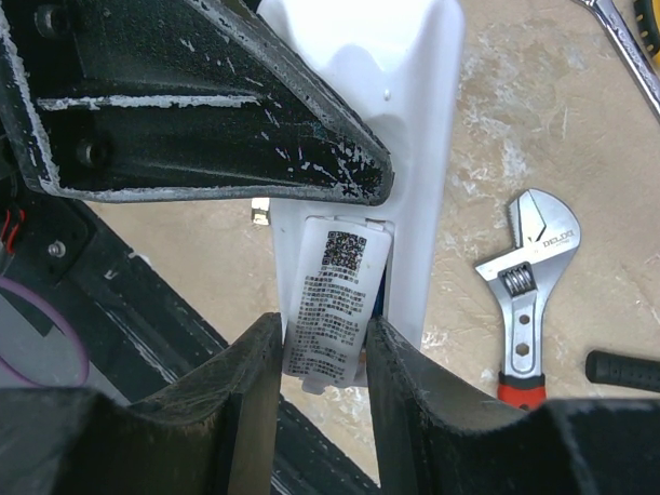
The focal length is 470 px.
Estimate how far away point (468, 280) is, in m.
0.322
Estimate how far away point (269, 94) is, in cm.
10.3
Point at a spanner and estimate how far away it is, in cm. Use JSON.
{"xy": [637, 68], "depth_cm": 27.9}
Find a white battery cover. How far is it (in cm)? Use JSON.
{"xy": [331, 300], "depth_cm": 13.3}
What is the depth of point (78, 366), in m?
0.412
